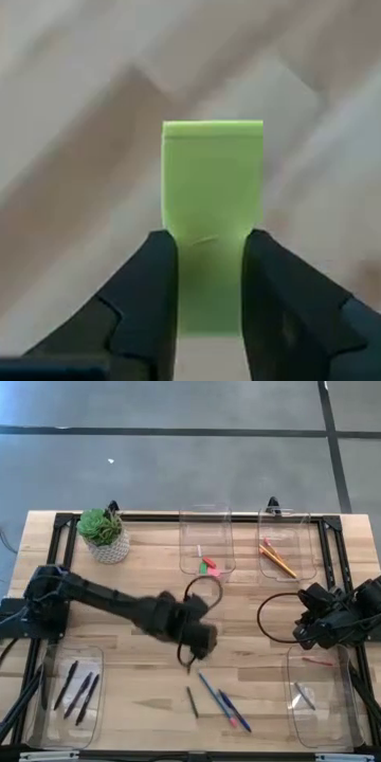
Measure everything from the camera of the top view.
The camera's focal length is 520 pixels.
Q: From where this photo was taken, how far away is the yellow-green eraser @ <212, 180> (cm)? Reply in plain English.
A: The camera is separated from the yellow-green eraser @ <212, 180> by 10.0 cm.
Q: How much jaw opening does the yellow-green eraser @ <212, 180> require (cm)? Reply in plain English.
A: The true width of the yellow-green eraser @ <212, 180> is 1.7 cm.
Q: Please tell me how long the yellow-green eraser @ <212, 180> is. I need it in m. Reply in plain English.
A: Along its longest axis, the yellow-green eraser @ <212, 180> measures 0.044 m.
